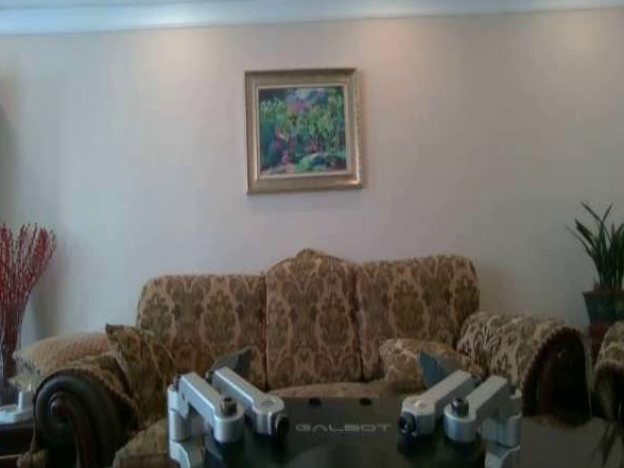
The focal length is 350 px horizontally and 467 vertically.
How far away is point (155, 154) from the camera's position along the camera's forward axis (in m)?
2.44

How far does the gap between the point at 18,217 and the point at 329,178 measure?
213.6cm

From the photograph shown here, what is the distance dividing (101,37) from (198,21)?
0.70 meters

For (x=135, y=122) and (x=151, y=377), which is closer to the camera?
(x=151, y=377)

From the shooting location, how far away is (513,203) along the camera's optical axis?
2.50m

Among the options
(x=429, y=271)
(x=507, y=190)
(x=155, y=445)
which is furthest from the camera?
(x=507, y=190)

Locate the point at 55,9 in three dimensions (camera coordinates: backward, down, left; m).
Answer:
(-2.511, -1.213, 1.843)

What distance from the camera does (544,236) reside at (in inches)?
97.42

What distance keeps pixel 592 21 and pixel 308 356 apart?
2.92 metres

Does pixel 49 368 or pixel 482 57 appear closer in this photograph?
pixel 49 368

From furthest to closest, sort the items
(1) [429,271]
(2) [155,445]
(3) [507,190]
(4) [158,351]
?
(3) [507,190] > (1) [429,271] > (4) [158,351] > (2) [155,445]

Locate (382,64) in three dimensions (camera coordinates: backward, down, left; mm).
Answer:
(-2587, -946, -524)

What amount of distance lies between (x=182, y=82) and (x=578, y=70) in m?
2.98

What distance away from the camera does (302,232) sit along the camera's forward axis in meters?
2.43

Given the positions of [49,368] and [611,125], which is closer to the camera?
[49,368]

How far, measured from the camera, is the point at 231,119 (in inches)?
97.82

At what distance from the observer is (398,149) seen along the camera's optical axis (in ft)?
8.29

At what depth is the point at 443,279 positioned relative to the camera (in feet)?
6.87

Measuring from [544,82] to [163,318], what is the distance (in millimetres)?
2966

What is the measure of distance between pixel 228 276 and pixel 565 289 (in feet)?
7.67

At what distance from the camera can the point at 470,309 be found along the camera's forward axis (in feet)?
6.76

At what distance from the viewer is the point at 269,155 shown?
2.47 m

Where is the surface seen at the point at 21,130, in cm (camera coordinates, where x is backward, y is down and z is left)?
(-241.8, -54.3, 202.4)
